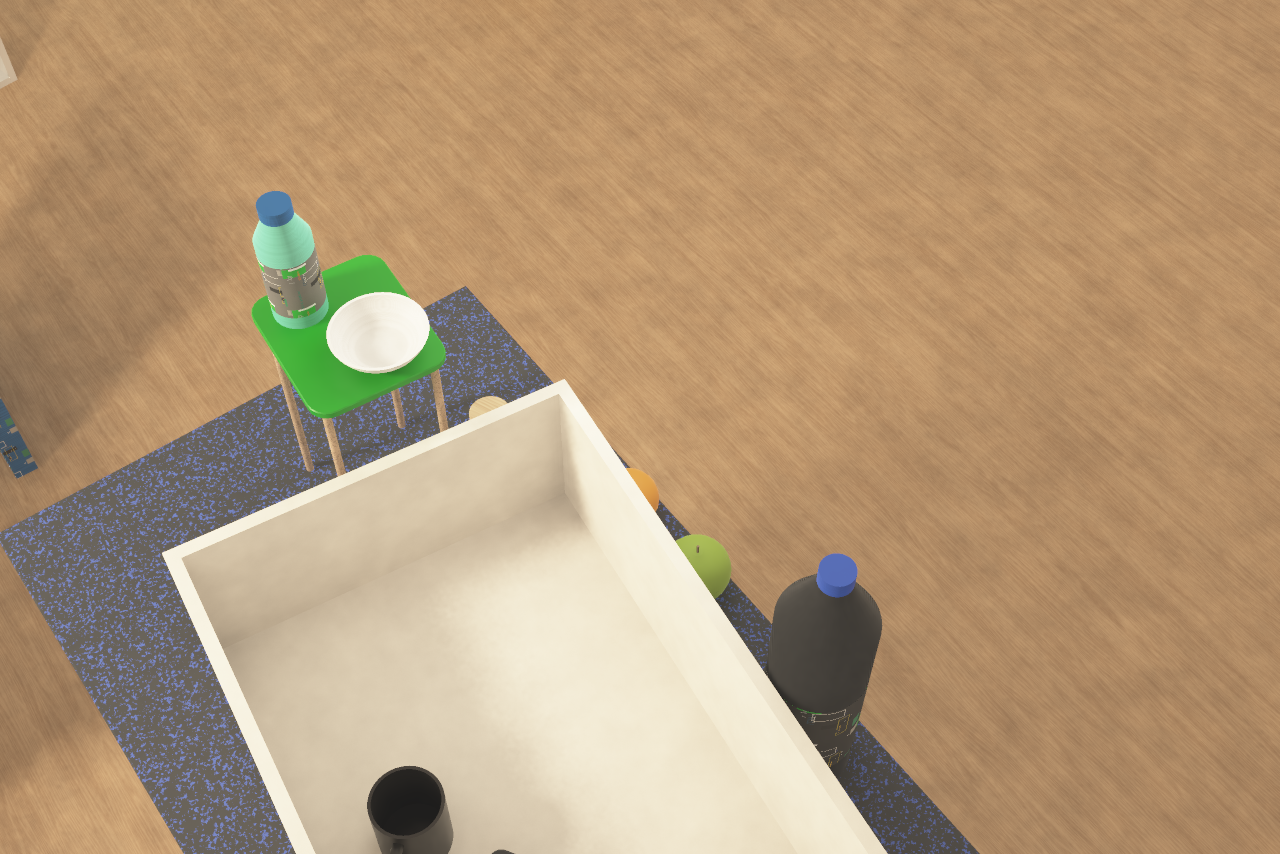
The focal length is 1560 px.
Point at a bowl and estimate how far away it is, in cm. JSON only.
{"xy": [378, 332], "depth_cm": 140.5}
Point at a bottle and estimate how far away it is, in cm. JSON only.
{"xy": [825, 654], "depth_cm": 122.7}
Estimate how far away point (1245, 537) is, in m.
2.385
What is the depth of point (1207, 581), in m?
2.338
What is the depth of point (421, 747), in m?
1.439
